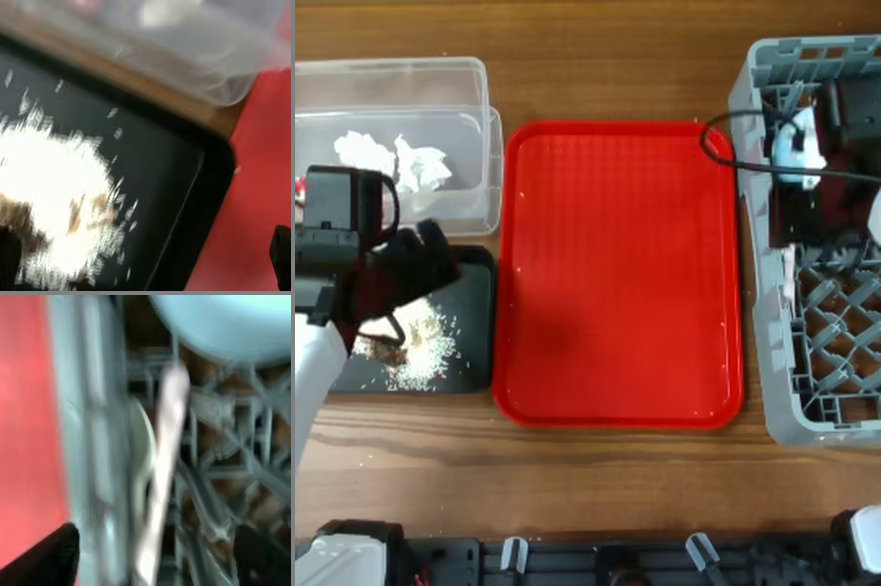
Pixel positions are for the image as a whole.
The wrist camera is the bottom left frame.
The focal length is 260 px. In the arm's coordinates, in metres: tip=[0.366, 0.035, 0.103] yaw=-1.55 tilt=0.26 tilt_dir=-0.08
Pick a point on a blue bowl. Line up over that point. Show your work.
Blue bowl: pixel (255, 318)
Where the gripper would land: (153, 475)
Error right in the picture ≈ 0.040 m
Error up in the picture ≈ 0.080 m
Picture right, in the arm's axes = (cos(yaw), sin(yaw)) = (cos(-1.55), sin(-1.55)) = (0.021, -1.000)
Picture up, in the arm's axes = (-sin(yaw), cos(yaw)) = (1.000, 0.021)
Move = error right × picture right + error up × picture up = 0.040 × (0.021, -1.000) + 0.080 × (1.000, 0.021) = (0.081, -0.038) m
Goal = tip + move = (0.366, 0.035) + (0.081, -0.038) = (0.447, -0.003) m
Length of the move = √(0.081² + (-0.038)²) = 0.089 m
Already lined up (within 0.02 m)? 0.089 ≥ 0.02, so no
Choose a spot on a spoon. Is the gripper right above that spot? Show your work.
Spoon: pixel (141, 444)
Where the gripper would land: (153, 475)
Error right in the picture ≈ -0.008 m
Error up in the picture ≈ 0.019 m
Picture right, in the arm's axes = (cos(yaw), sin(yaw)) = (cos(-1.55), sin(-1.55)) = (0.021, -1.000)
Picture up, in the arm's axes = (-sin(yaw), cos(yaw)) = (1.000, 0.021)
Move = error right × picture right + error up × picture up = -0.008 × (0.021, -1.000) + 0.019 × (1.000, 0.021) = (0.019, 0.008) m
Goal = tip + move = (0.366, 0.035) + (0.019, 0.008) = (0.385, 0.043) m
Length of the move = √(0.019² + 0.008²) = 0.021 m
Lined up (within 0.02 m)? 0.021 ≥ 0.02, so no
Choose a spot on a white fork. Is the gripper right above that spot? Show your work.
White fork: pixel (165, 424)
Where the gripper would land: (153, 475)
Error right in the picture ≈ 0.008 m
Error up in the picture ≈ 0.033 m
Picture right, in the arm's axes = (cos(yaw), sin(yaw)) = (cos(-1.55), sin(-1.55)) = (0.021, -1.000)
Picture up, in the arm's axes = (-sin(yaw), cos(yaw)) = (1.000, 0.021)
Move = error right × picture right + error up × picture up = 0.008 × (0.021, -1.000) + 0.033 × (1.000, 0.021) = (0.033, -0.007) m
Goal = tip + move = (0.366, 0.035) + (0.033, -0.007) = (0.399, 0.028) m
Length of the move = √(0.033² + (-0.007)²) = 0.034 m
Lined up (within 0.02 m)? 0.034 ≥ 0.02, so no
